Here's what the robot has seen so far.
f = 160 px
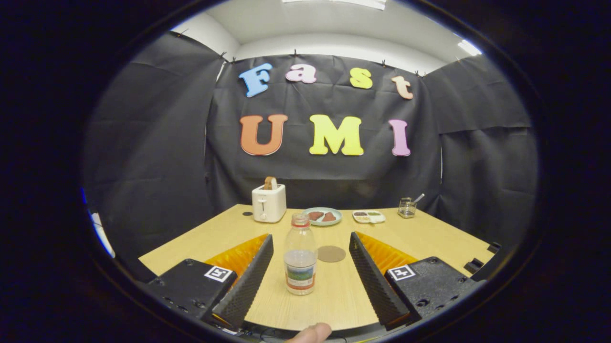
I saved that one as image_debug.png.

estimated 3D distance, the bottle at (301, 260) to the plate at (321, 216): 0.499 m.
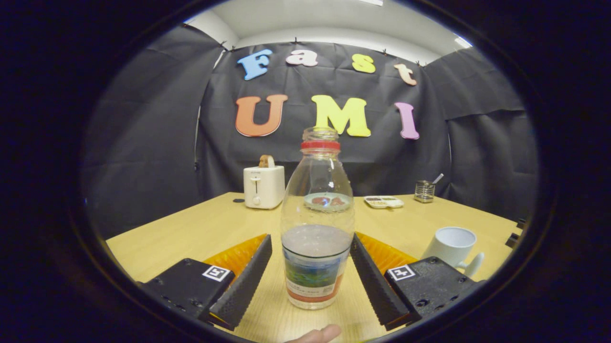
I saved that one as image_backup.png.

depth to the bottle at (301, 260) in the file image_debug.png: 0.224 m.
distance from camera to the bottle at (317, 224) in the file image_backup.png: 0.107 m.
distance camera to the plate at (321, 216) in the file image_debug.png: 0.715 m.
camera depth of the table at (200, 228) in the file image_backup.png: 0.308 m.
